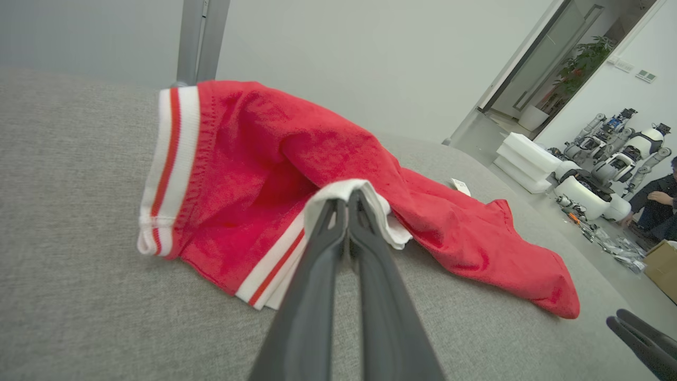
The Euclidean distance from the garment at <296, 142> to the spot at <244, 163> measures 3.1 cm.
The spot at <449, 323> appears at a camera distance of 18.7 cm.
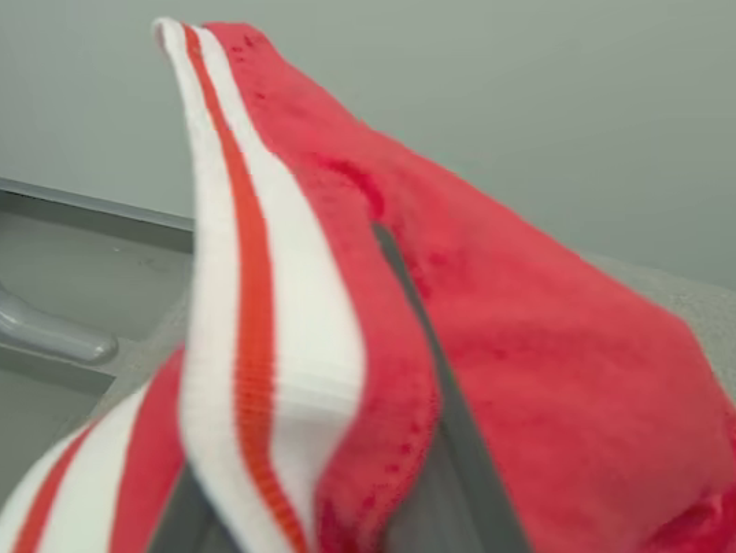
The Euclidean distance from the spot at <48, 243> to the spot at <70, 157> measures 13.3 cm.
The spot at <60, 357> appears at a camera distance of 70.0 cm.
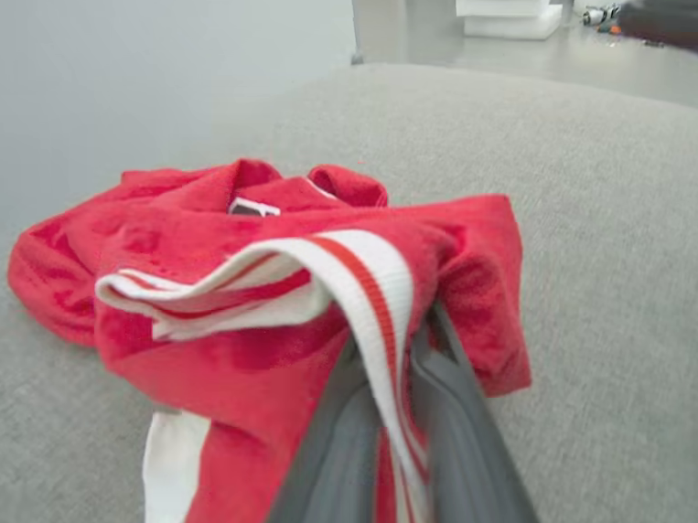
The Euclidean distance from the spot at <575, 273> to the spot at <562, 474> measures 11.1 cm.
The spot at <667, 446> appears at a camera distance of 15.5 cm.
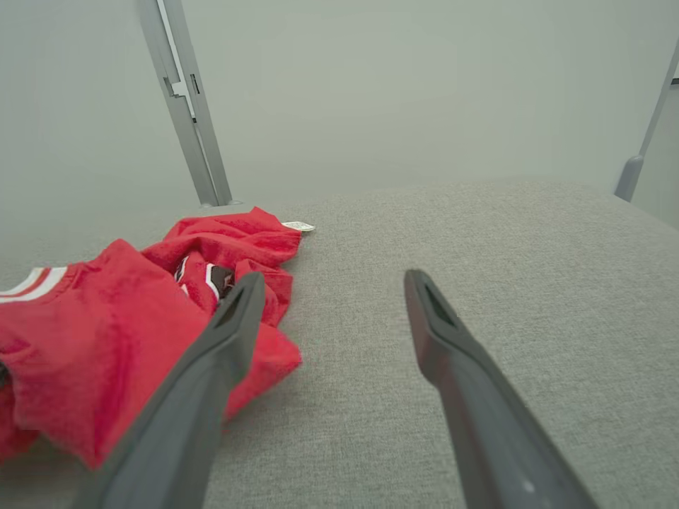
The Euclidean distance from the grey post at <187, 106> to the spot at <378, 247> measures 55.9 cm.
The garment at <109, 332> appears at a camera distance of 16.3 cm.
